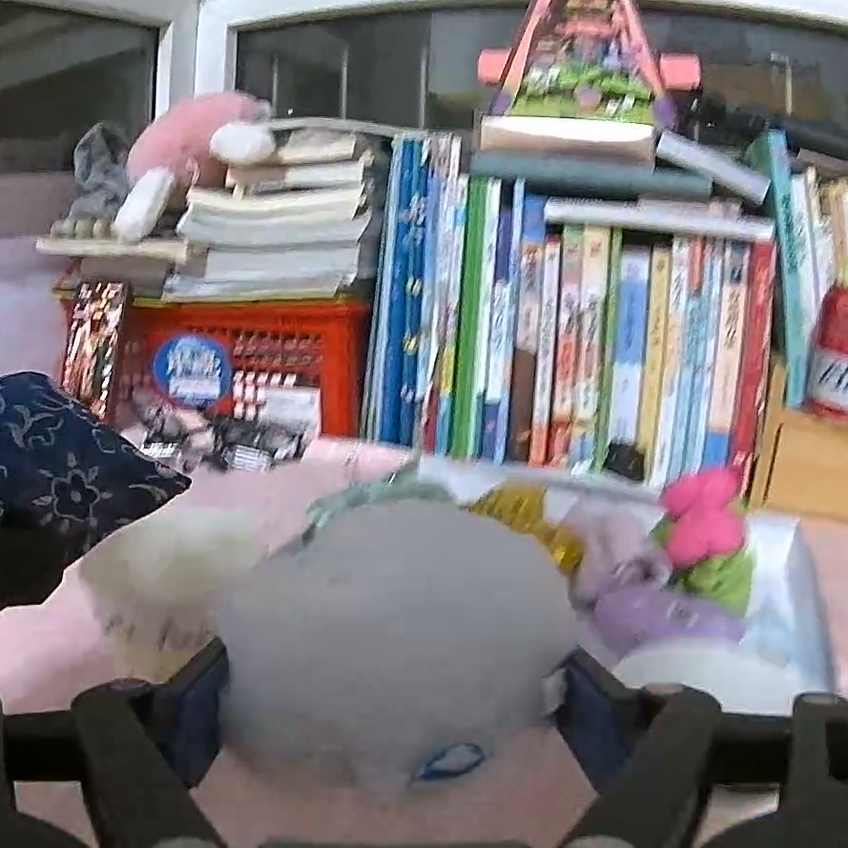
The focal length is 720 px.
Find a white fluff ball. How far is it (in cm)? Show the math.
Location: (416, 632)
Edge pixels: (222, 722), (556, 570)
Apparent size = sqrt((556 - 222)^2 + (722 - 570)^2) = 367 px
Actual size ≈ 7.0 cm
Distance from the camera = focal length * actual size / apparent size = 720 * 7.0 / 367 = 13.7 cm
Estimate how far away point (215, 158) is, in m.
0.658
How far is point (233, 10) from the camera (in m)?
0.821
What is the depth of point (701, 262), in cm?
56.3
